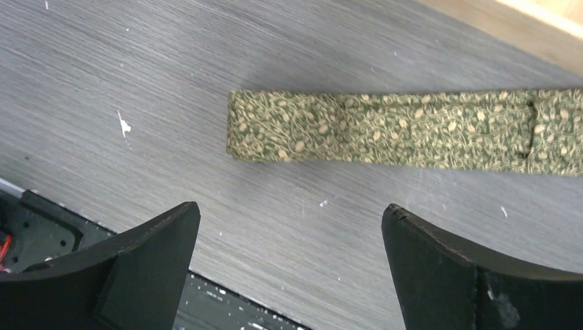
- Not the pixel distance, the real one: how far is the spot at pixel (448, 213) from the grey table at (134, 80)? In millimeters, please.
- 293 mm
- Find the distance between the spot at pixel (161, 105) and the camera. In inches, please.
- 11.0 in
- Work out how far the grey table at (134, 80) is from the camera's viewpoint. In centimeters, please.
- 27.8 cm
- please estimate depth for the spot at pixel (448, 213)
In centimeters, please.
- 26.5 cm
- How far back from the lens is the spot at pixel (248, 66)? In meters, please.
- 0.266 m
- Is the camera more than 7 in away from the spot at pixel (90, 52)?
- yes
